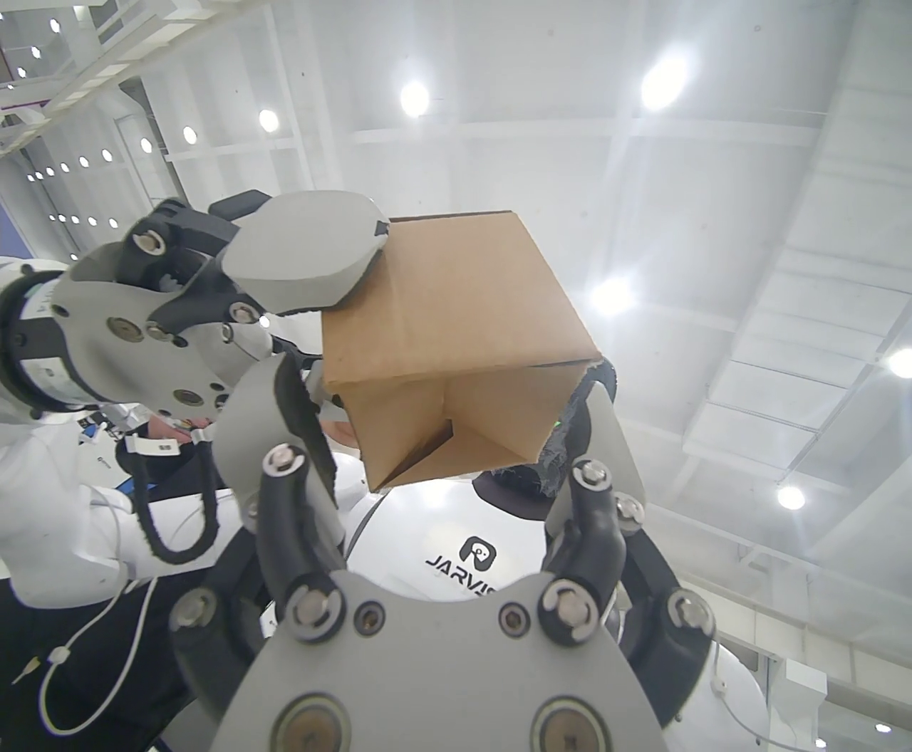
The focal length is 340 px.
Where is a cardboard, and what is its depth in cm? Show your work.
Location: (457, 353)
Edge pixels: (324, 365), (579, 320)
Apparent size = √((579 − 324)² + (365 − 320)²) = 259 px
Actual size ≈ 7.7 cm
Distance = focal length × actual size ÷ apparent size = 340 × 7.7 ÷ 259 = 10.1 cm
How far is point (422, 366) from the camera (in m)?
0.093
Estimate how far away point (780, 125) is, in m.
2.532
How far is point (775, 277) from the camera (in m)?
2.920
